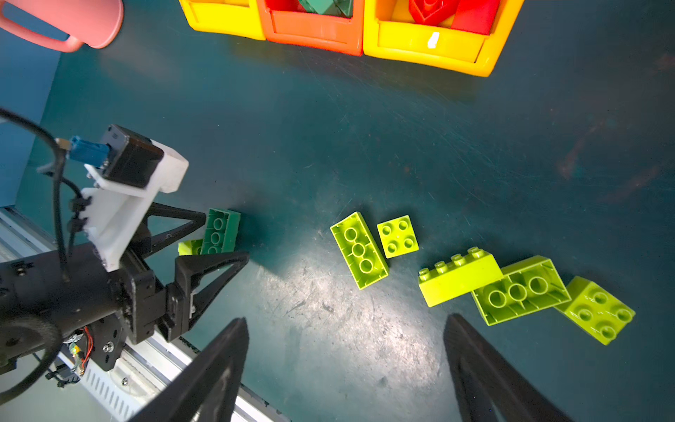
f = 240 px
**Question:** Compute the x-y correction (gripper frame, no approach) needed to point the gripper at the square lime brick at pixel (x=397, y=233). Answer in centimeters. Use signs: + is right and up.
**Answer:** 5.4, -3.9

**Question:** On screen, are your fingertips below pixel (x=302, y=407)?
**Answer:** no

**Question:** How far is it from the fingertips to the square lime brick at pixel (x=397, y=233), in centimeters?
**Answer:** 14.8

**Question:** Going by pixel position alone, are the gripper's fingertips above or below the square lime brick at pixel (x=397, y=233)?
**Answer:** below

